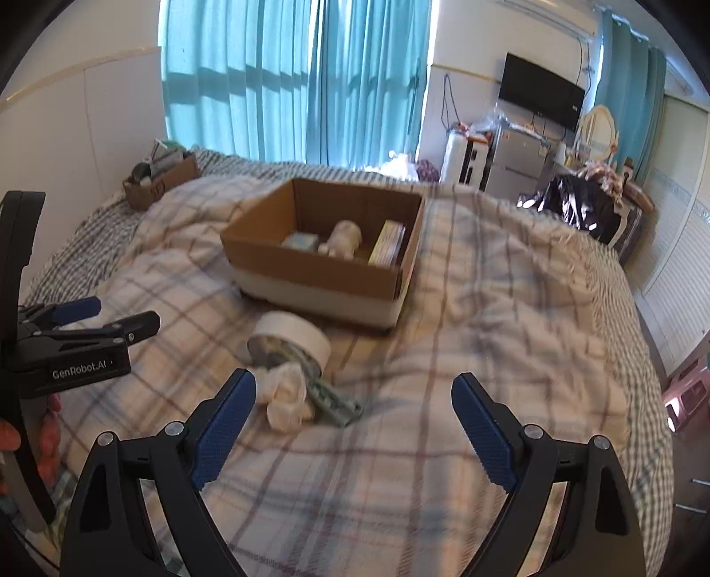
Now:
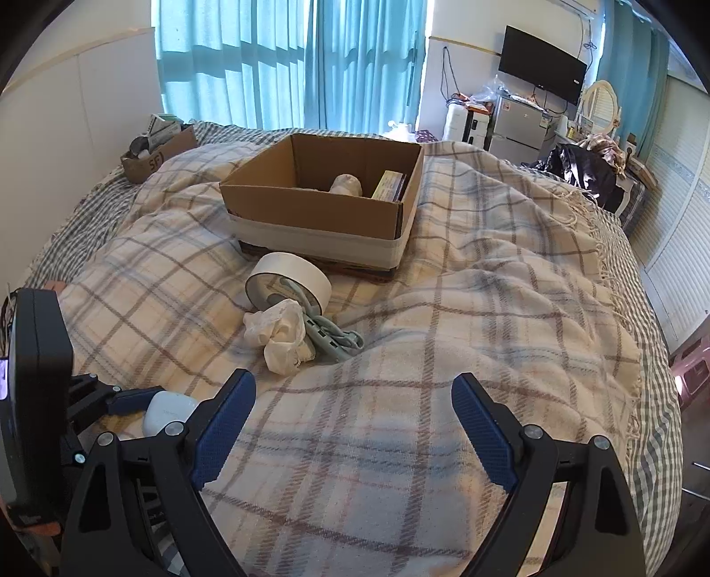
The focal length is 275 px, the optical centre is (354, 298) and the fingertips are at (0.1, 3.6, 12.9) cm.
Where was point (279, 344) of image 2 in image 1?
[282, 406]
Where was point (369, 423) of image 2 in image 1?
[367, 489]
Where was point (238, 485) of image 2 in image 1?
[248, 535]
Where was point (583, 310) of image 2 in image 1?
[574, 370]
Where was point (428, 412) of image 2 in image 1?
[421, 481]
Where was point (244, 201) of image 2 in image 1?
[245, 255]
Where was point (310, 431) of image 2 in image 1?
[314, 493]
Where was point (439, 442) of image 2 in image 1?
[430, 507]
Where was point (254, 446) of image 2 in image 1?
[261, 502]
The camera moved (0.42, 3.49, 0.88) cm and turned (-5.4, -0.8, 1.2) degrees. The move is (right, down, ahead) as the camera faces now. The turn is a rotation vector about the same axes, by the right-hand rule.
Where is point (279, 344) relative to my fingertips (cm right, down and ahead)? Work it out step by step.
Match in image 1: (282, 406)
Lens distortion: too large to triangulate
Depth by eye ≈ 20.2 cm
Right of the camera ≈ -5.7 cm
Down from the camera ≈ 3.5 cm
From the fingertips = (right, down, depth) − fingertips = (-5.7, 3.5, 20.2) − (0.1, 3.6, 12.9) = (-5.8, -0.1, 7.3) cm
Would the fingertips close on that exact spot? no
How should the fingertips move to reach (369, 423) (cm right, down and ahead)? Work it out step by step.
Match in image 1: (367, 489)
Lens distortion: too large to triangulate
Depth by eye ≈ 14.2 cm
Right of the camera ≈ 0.8 cm
Down from the camera ≈ 7.0 cm
From the fingertips = (right, down, depth) − fingertips = (0.8, 7.0, 14.2) − (0.1, 3.6, 12.9) = (0.7, 3.4, 1.3) cm
Would the fingertips close on that exact spot? no
